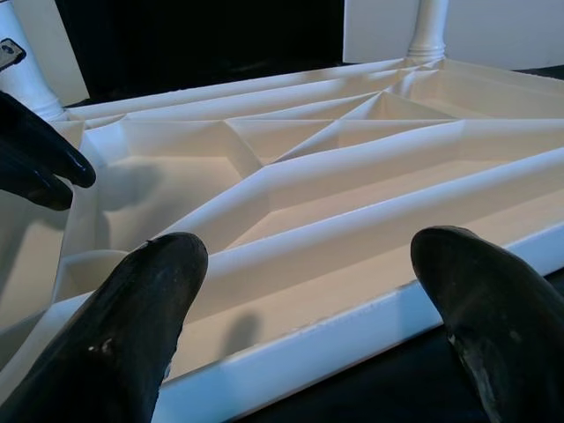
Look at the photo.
Question: At what distance from the camera does pixel (x=511, y=261) appear?
Answer: 0.072 m

Question: When you look at this picture and think about how far things are from the camera, which would you say is nearer, pixel (x=295, y=392) or pixel (x=471, y=241)?
Answer: pixel (x=471, y=241)

Question: What's the camera's distance to pixel (x=257, y=312)?
Answer: 0.165 m

